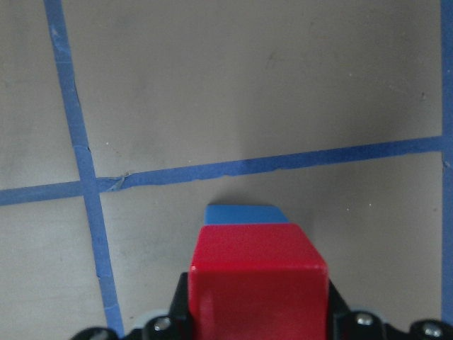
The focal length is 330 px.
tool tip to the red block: 36 mm
